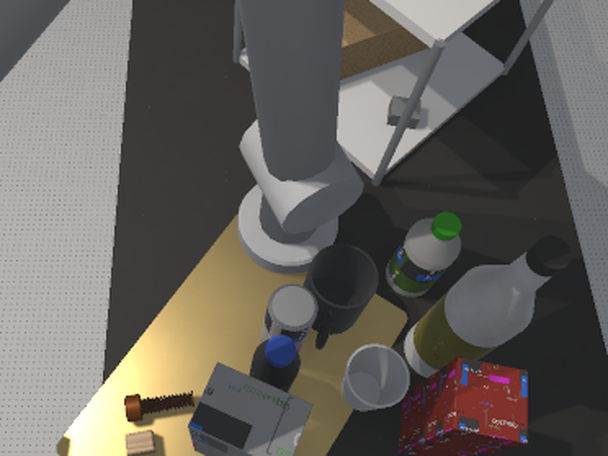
Tell me the distance from the camera to the surface at (162, 453). Reply in plain English.
Answer:
That's 693 millimetres.
Which one is closer up, the surface at (38, 327) or the box at (466, 412)? Reply in plain English.
Answer:
The nearer one is the box at (466, 412).
Camera distance of the surface at (22, 249)? Reply in plain English.
Answer:
That's 1566 millimetres.
Tell me how far into the scene the surface at (607, 164) sits, measured from the camera. Reply in plain English.
Answer:
It's roughly 1922 millimetres from the lens.
Let me check the distance from the surface at (492, 79) to the box at (466, 412). Reply in plain English.
Answer:
Somewhere around 586 millimetres.
Nearer to camera: the surface at (492, 79), or the surface at (330, 170)? Reply in plain English.
Answer:
Going with the surface at (330, 170).
